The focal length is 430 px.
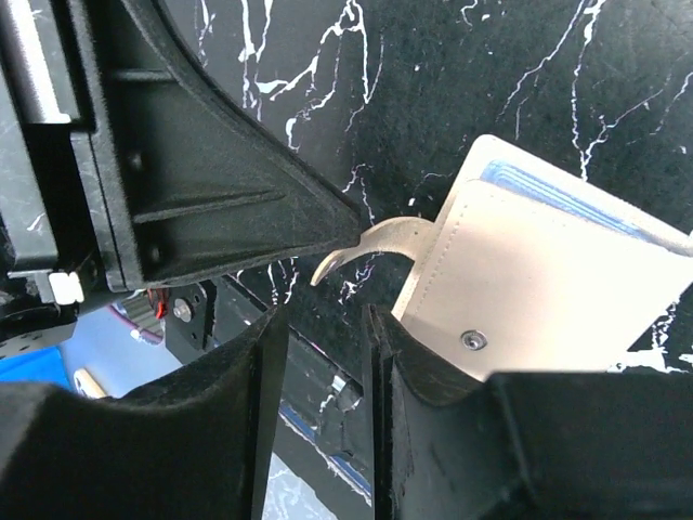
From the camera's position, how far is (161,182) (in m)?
0.131

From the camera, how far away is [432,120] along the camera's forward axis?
0.165 meters

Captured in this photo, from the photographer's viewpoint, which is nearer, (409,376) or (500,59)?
(409,376)

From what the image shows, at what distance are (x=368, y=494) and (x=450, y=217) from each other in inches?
7.95

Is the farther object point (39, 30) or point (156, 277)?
point (156, 277)

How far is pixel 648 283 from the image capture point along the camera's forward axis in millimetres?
129

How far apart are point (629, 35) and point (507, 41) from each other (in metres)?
0.035

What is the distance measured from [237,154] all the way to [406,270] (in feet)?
0.314

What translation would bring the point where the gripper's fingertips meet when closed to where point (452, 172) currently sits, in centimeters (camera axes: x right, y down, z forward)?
(4.9, -5.3, 1.9)

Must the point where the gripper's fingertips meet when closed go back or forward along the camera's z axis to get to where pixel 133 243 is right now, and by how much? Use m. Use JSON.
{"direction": "back", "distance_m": 0.027}

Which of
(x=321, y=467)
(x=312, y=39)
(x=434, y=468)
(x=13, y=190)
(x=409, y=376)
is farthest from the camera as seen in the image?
(x=321, y=467)

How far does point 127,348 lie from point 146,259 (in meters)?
0.381

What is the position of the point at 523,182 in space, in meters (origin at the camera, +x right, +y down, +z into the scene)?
(0.062, -0.029, 0.149)

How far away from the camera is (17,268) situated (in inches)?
4.21

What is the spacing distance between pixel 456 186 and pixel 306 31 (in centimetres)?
9.7

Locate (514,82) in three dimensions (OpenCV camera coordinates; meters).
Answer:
(0.057, -0.062, 0.144)

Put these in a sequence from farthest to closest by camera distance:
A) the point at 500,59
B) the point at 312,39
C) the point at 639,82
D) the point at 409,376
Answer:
the point at 312,39 → the point at 500,59 → the point at 639,82 → the point at 409,376

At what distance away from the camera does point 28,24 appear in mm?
95

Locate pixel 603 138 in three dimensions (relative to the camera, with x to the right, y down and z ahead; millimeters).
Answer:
(81, -40, 133)

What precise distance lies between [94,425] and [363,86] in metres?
0.171

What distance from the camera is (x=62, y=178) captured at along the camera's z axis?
0.110 m

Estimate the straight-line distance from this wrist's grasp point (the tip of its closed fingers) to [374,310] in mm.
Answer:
21

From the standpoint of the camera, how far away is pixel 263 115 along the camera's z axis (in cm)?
21.9

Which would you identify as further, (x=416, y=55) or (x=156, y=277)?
(x=416, y=55)

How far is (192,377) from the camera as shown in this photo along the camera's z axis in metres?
0.080

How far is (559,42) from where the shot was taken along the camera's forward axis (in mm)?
132

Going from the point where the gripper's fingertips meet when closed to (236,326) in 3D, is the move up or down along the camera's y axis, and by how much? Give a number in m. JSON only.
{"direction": "down", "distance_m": 0.029}
